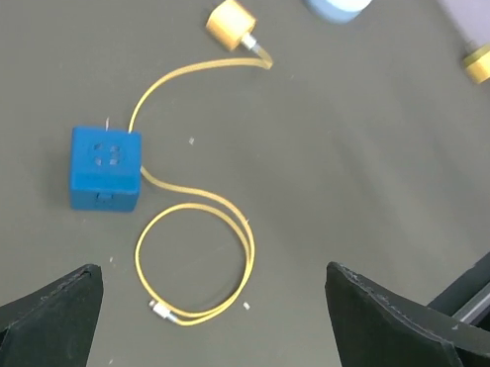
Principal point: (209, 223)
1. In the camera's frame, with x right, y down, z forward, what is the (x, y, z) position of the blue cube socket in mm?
[-89, -36, 326]
